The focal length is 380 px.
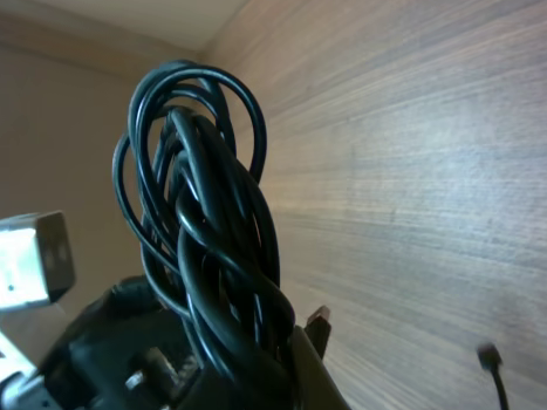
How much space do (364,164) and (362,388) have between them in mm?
207

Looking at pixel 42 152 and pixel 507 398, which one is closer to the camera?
pixel 507 398

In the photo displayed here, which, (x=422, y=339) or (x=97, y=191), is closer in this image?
(x=422, y=339)

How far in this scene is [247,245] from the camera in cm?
8.9

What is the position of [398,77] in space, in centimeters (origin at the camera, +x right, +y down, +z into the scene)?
(11.4, -11.5, 34.5)

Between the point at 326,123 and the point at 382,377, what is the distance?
0.269 metres

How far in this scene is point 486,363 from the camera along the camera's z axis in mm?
248

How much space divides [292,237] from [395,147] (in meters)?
0.185

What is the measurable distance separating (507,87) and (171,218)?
0.831 ft

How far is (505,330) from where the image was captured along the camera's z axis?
0.787ft

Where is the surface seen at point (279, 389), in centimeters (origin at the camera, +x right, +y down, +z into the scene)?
(0.1, 3.4, 7.1)

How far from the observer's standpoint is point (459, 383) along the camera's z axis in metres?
0.262

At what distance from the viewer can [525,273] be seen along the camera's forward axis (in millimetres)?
233

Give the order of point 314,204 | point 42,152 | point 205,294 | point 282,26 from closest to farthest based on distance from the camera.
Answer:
1. point 205,294
2. point 314,204
3. point 282,26
4. point 42,152

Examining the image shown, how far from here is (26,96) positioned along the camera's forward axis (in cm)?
79.5

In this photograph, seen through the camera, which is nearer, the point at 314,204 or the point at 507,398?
the point at 507,398

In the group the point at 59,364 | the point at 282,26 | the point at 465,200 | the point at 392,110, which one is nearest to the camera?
the point at 59,364

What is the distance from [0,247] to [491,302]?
28.3 centimetres

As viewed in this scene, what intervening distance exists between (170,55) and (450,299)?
873mm

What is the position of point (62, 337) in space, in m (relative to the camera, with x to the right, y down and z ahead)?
(-0.102, 0.065, 0.182)

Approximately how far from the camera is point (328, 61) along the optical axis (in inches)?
17.64

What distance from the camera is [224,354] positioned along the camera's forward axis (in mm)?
72

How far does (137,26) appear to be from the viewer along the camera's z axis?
84.0 cm
